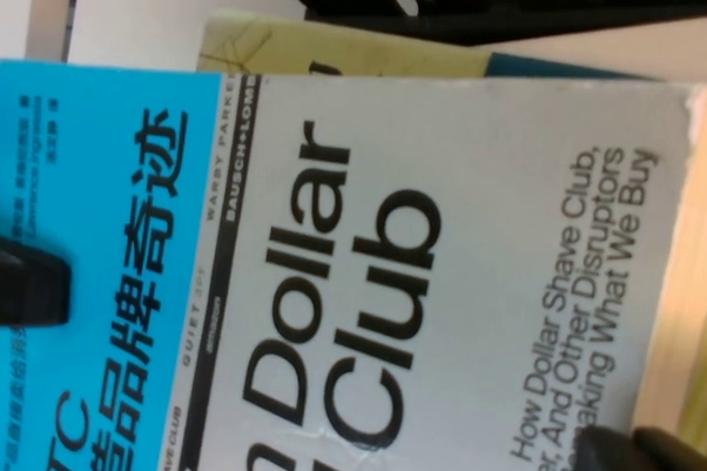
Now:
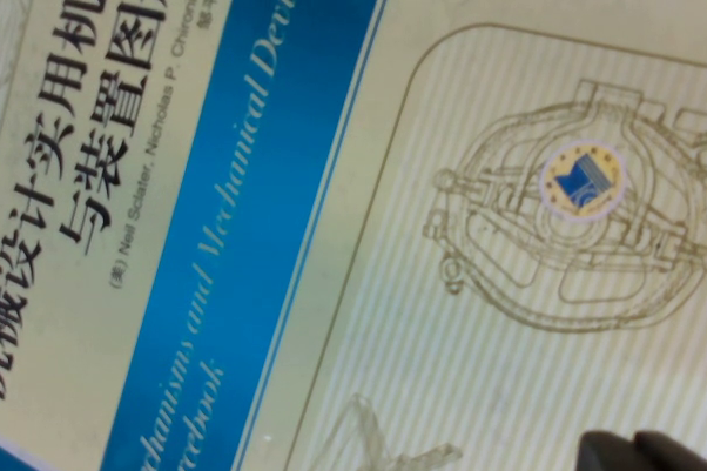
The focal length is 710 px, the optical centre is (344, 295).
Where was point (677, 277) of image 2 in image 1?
out of view
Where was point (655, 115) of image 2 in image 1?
out of view
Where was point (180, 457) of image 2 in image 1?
out of view
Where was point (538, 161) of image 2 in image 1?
out of view
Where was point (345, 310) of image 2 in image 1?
out of view
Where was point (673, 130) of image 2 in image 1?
out of view
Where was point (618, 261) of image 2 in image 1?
out of view
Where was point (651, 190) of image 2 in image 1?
out of view
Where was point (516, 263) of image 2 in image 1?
out of view
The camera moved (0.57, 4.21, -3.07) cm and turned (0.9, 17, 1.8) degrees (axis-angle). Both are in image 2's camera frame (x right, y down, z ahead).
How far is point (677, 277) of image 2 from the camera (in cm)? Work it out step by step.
In image 1: out of view, so can't triangulate
Estimated depth ~ 14.9 cm
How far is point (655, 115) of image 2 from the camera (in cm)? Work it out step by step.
In image 1: out of view, so can't triangulate
Estimated depth ~ 15.1 cm
